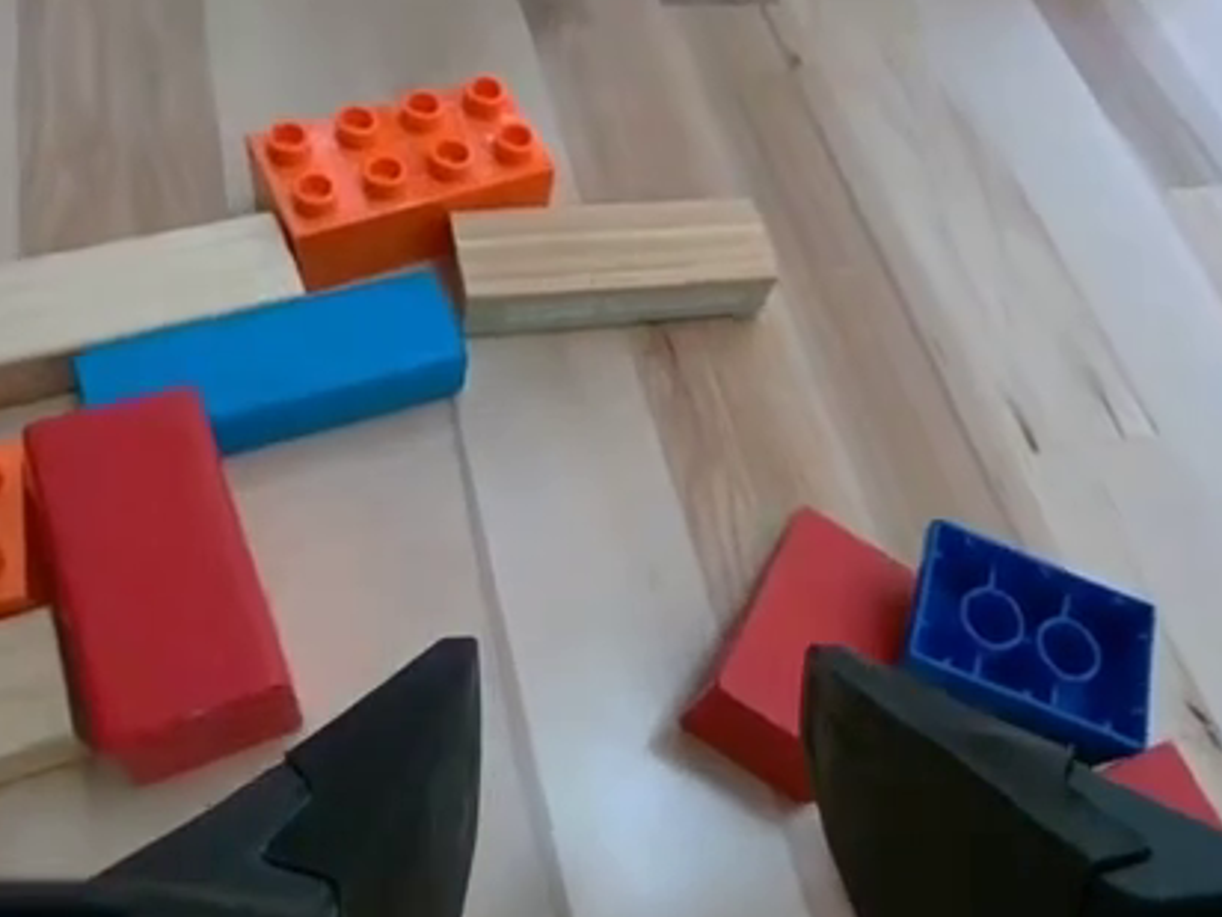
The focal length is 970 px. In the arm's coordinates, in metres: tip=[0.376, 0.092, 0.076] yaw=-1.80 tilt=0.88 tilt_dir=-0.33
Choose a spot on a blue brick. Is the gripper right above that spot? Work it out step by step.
Blue brick: at (309, 363)
Where the gripper would land: (563, 824)
Error right in the image ≈ -0.055 m
Error up in the image ≈ 0.086 m
Image right, in the arm's axes = (cos(yaw), sin(yaw)) = (cos(-1.80), sin(-1.80)) = (-0.227, -0.974)
Image up, in the arm's axes = (-sin(yaw), cos(yaw)) = (0.974, -0.227)
Move = error right × image right + error up × image up = -0.055 × (-0.227, -0.974) + 0.086 × (0.974, -0.227) = (0.096, 0.034) m
Target = tip + move = (0.376, 0.092) + (0.096, 0.034) = (0.472, 0.126) m
Distance to move = √(0.096² + 0.034²) = 0.102 m
Lined up (within 0.02 m)? 0.102 ≥ 0.02, so no
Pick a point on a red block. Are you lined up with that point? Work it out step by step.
Red block: at (170, 639)
Where the gripper would land: (563, 824)
Error right in the image ≈ -0.067 m
Error up in the image ≈ 0.020 m
Image right, in the arm's axes = (cos(yaw), sin(yaw)) = (cos(-1.80), sin(-1.80)) = (-0.227, -0.974)
Image up, in the arm's axes = (-sin(yaw), cos(yaw)) = (0.974, -0.227)
Move = error right × image right + error up × image up = -0.067 × (-0.227, -0.974) + 0.020 × (0.974, -0.227) = (0.035, 0.061) m
Target = tip + move = (0.376, 0.092) + (0.035, 0.061) = (0.411, 0.153) m
Distance to move = √(0.035² + 0.061²) = 0.070 m
Lined up (within 0.02 m)? 0.070 ≥ 0.02, so no
